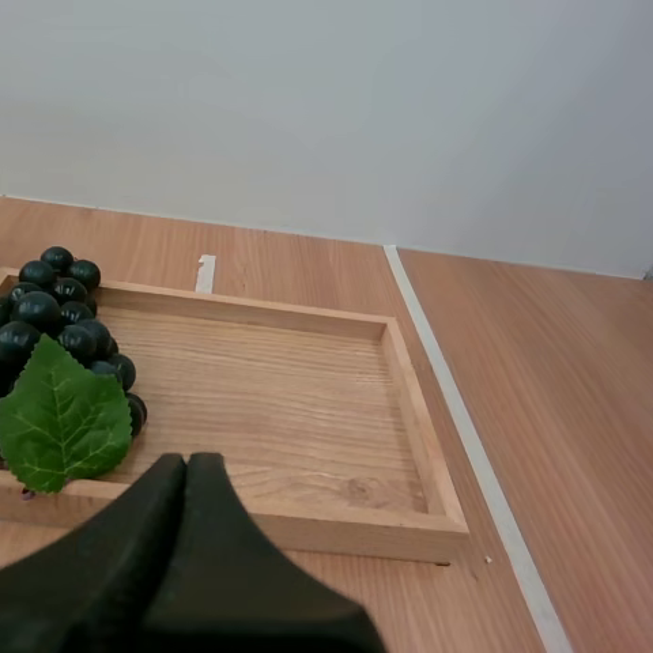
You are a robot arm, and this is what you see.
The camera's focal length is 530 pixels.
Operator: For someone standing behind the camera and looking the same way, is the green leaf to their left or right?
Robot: Left
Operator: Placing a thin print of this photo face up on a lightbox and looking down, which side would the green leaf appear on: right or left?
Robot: Left
